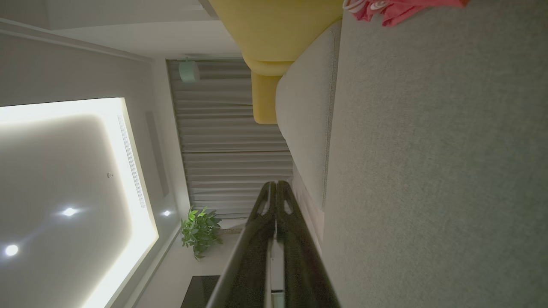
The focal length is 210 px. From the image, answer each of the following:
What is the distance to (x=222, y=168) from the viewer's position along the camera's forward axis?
3.995 m

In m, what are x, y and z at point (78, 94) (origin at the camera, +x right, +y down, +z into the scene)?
(-1.975, -0.773, 2.043)

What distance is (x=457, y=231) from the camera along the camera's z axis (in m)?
0.133

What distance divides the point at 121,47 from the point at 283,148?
265.8cm

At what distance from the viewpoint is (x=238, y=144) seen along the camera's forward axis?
3843 millimetres

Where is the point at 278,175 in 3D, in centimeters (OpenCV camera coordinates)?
(8.5, 8.8, 405.7)

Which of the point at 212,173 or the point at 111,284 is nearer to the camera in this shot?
the point at 111,284

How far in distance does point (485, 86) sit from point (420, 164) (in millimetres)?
66

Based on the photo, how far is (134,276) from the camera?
282.0 cm

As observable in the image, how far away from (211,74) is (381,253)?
3.797 m

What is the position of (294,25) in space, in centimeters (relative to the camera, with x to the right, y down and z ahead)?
(6.0, -43.9, 62.9)

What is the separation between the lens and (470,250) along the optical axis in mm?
125

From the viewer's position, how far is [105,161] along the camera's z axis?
2.434 metres

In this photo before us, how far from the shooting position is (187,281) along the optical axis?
2.946 m

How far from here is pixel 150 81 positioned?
336.3 cm

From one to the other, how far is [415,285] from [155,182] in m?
3.981

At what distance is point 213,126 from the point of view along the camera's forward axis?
371.2 cm

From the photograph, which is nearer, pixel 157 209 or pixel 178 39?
pixel 178 39

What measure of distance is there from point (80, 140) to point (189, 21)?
167.2cm

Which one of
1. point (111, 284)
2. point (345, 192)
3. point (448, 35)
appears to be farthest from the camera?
point (111, 284)

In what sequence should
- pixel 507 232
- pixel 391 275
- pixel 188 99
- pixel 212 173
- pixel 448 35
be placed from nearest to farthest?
pixel 507 232 < pixel 448 35 < pixel 391 275 < pixel 188 99 < pixel 212 173

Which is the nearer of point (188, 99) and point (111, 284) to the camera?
point (111, 284)

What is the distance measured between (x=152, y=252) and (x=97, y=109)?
2204 millimetres
